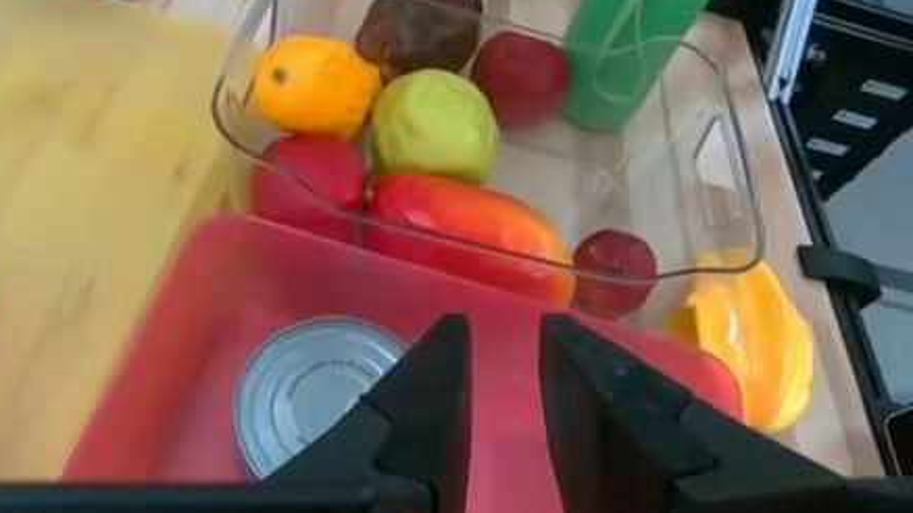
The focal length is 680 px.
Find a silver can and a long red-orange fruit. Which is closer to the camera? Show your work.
Silver can: pixel (309, 395), depth ≈ 29.0 cm
Long red-orange fruit: pixel (467, 228), depth ≈ 33.3 cm
Compare the depths: 29.0 < 33.3
Closer: silver can
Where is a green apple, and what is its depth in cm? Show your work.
Location: (430, 124)
Edges: (371, 116), (498, 131)
Span in pixels = √((498 − 371)² + (131 − 116)²) = 128 px
Actual span ≈ 7.0 cm
Distance = focal length × actual span ÷ span in pixels = 680 × 7.0 ÷ 128 = 37.2 cm
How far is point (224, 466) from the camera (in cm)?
29.2
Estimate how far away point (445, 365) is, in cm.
8.4
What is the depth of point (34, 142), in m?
0.368
